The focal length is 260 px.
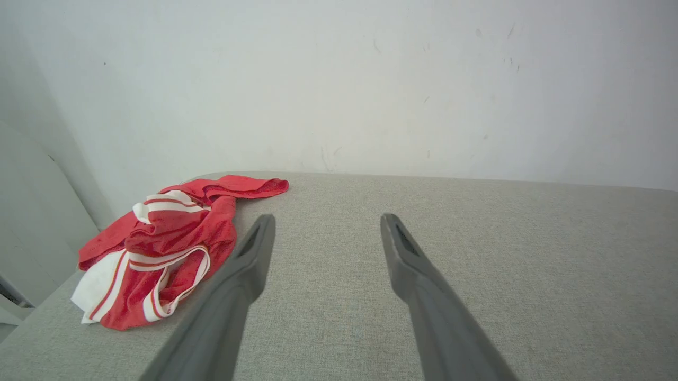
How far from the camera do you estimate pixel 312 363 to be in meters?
0.22

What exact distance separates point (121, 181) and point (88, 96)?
0.26 meters

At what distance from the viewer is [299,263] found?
303 mm

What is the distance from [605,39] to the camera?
19.05 inches

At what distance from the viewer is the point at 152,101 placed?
652 mm

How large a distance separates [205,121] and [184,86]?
0.09 m

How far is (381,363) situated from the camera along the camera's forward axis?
8.48 inches

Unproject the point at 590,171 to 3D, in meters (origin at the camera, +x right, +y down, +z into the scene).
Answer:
(0.633, -0.081, 0.627)

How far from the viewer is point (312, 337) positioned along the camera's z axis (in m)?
0.23

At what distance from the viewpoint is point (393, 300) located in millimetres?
259

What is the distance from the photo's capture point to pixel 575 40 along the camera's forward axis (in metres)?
0.49

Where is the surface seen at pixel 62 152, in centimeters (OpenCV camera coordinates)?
(-85.6, -16.0, 76.1)

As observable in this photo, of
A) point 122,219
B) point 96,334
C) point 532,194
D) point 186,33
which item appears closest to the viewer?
point 96,334

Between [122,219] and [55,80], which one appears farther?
[55,80]

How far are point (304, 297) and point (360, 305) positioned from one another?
0.06 meters

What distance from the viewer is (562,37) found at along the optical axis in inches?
19.40

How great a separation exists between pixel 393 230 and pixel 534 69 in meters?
0.65

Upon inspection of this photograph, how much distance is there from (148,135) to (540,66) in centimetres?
97.2

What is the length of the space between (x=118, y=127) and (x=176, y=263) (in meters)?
0.67

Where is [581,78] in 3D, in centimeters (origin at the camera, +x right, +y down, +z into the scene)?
(51.7, -26.7, 52.6)

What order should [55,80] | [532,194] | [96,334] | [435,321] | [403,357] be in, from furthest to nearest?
[55,80], [532,194], [96,334], [403,357], [435,321]

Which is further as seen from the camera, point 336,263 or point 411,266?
point 336,263

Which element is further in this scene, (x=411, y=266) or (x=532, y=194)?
(x=532, y=194)
